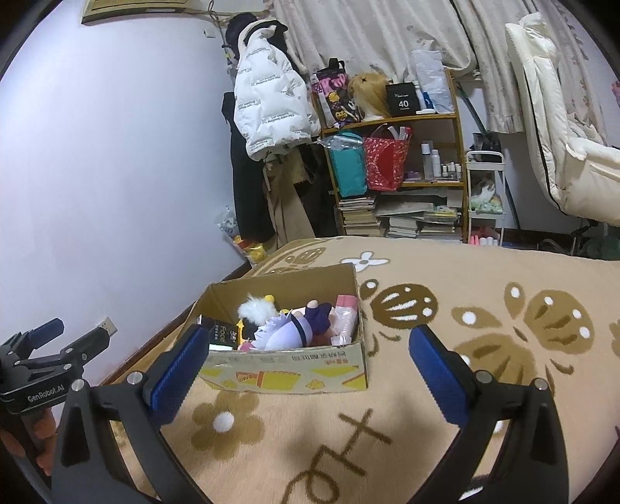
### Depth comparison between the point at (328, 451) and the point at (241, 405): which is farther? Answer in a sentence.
It's the point at (241, 405).

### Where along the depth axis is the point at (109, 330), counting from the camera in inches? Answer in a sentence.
It's 32.7 inches away.

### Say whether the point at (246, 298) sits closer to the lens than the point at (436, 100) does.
yes

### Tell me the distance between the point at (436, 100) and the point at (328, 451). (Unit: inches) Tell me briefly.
Roughly 48.3 inches in a straight line.

